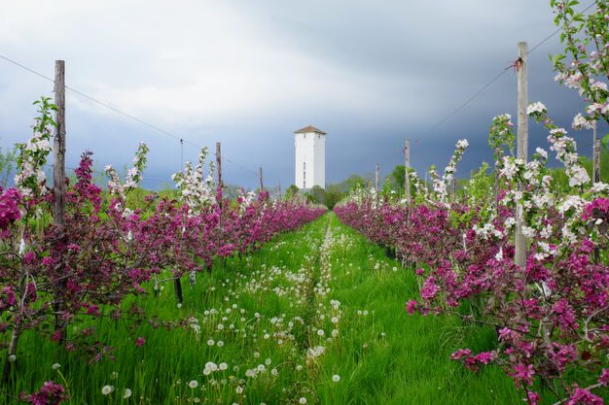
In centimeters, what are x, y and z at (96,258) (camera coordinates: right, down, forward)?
(-201, 55, 362)

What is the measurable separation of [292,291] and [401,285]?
2.02 metres

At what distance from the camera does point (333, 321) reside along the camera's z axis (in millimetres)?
5060

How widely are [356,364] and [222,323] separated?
185cm

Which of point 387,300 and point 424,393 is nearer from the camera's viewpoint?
point 424,393

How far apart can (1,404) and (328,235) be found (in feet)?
52.3

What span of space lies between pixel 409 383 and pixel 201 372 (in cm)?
201

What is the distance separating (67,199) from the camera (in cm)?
424

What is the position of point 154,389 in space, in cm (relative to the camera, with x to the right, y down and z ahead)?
(-130, 164, 324)

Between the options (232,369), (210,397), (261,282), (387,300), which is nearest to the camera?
(210,397)

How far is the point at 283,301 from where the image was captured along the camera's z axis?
19.8ft

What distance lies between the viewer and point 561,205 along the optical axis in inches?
109

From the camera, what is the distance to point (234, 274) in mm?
7835

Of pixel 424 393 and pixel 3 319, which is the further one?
pixel 3 319

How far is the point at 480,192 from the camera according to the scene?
6.36m

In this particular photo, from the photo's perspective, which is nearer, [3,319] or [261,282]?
[3,319]

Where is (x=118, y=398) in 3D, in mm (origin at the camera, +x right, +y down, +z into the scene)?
(-1518, 1607, 3049)

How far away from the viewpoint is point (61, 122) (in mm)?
3976

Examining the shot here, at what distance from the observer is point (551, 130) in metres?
3.47

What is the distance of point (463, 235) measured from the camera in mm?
5464

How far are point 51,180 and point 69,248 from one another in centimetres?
143

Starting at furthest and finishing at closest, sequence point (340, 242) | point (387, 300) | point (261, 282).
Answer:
1. point (340, 242)
2. point (261, 282)
3. point (387, 300)

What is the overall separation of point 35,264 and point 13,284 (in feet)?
0.91
